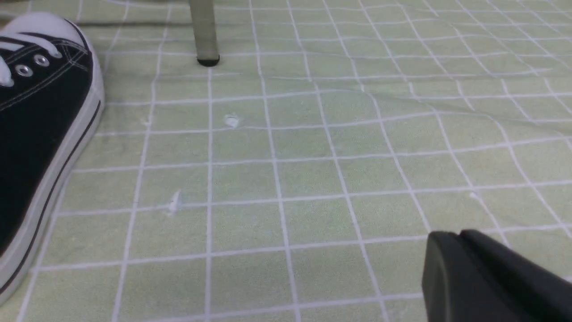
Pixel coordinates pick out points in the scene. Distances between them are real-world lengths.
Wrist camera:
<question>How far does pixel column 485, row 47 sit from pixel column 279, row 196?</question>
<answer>It comes to 32.8cm.</answer>
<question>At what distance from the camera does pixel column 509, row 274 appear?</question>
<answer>Pixel column 509, row 274 sits about 9.0cm away.</answer>
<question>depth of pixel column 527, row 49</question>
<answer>Roughly 45.8cm.</answer>
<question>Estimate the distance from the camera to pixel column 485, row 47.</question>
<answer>The camera is 45.8cm from pixel column 485, row 47.</answer>
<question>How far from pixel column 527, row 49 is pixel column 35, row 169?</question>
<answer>Close to 49.0cm.</answer>
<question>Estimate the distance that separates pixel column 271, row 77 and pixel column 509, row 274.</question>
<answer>~32.4cm</answer>
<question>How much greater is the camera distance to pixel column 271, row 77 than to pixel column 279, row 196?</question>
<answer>11.0cm more distance.</answer>
